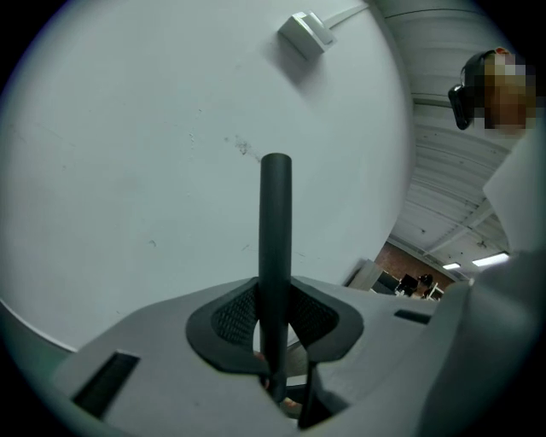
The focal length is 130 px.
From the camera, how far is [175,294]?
19.5cm

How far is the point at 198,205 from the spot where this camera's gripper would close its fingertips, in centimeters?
15.0

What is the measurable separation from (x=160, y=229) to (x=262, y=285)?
0.169 metres

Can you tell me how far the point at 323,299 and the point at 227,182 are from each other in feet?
0.600

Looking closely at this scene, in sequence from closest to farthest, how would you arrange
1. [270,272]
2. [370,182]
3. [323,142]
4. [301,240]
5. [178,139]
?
[270,272] < [178,139] < [323,142] < [301,240] < [370,182]

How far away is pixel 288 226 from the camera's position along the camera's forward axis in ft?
0.314

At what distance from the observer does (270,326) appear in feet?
0.294

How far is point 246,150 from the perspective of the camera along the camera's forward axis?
178 mm

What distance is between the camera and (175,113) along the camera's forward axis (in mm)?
110

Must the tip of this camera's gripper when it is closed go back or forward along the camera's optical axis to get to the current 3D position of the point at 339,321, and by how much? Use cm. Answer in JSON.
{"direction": "back", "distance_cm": 6.3}

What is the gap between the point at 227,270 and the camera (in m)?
0.242

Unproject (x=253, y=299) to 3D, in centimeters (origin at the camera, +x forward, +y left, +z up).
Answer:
(9.3, 1.6, -6.6)

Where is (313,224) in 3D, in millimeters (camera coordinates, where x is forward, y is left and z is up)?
(336, -107, -21)

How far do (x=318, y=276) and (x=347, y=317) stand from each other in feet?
1.704

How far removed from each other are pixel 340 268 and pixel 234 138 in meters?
0.752

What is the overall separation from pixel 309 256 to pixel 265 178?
355 mm

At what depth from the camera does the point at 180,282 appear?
194 millimetres

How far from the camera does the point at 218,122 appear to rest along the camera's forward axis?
0.469 ft

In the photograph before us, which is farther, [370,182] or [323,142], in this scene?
[370,182]

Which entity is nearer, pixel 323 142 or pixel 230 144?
pixel 230 144

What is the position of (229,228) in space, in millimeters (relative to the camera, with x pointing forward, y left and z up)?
(213, 76, -19)

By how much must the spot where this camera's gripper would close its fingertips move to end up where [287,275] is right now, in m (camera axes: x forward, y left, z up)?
(-0.015, -0.003, 0.008)

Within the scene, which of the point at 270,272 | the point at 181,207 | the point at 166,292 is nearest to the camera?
the point at 270,272

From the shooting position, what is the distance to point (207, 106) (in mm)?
126

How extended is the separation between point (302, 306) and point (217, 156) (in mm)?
196

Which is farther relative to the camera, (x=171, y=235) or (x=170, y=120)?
(x=171, y=235)

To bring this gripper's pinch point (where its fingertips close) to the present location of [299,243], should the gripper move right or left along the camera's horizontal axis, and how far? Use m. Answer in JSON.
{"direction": "right", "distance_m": 0.060}
